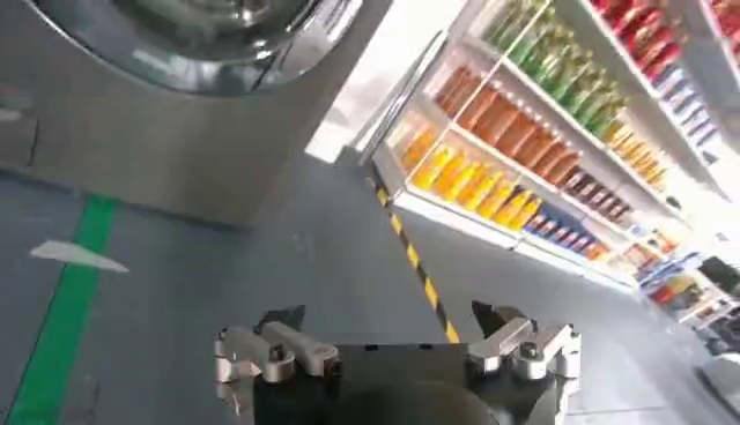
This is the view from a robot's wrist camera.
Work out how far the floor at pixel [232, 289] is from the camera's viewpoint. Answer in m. 0.85 m or so.
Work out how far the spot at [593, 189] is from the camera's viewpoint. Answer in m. 2.14 m or so.
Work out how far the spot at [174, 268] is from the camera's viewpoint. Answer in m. 0.80 m or so.
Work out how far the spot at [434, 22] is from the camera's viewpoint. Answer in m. 1.45 m or so.
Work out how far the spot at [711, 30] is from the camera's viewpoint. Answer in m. 1.45 m or so.
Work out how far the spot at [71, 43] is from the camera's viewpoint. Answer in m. 0.60 m or so.
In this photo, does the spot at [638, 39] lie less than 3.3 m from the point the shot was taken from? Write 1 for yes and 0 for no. 1
